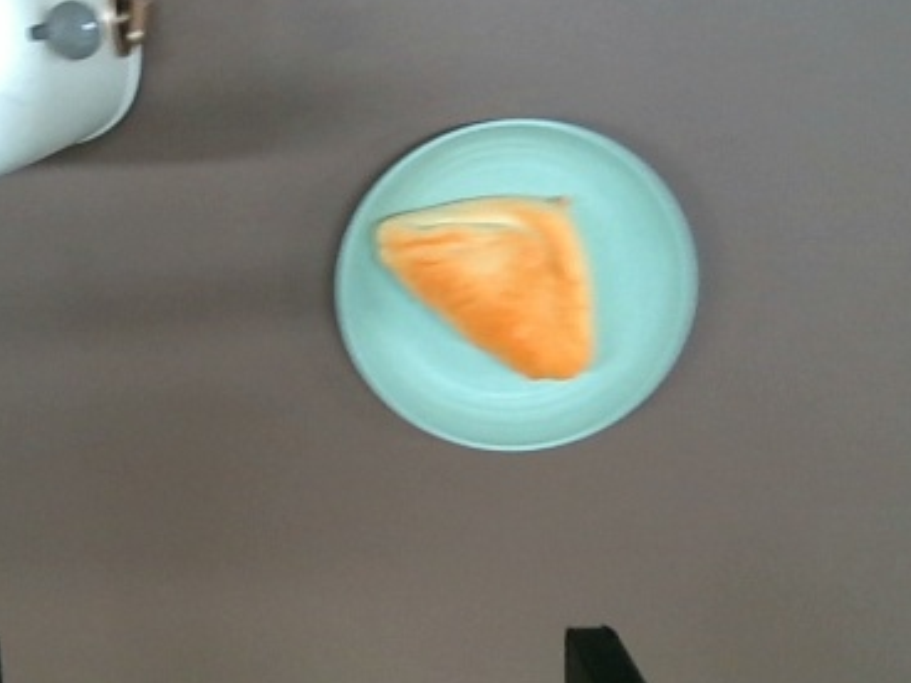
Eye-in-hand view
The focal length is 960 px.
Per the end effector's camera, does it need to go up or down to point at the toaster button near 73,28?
Up

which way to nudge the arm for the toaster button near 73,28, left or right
Left

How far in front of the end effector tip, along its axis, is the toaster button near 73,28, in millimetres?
261 millimeters

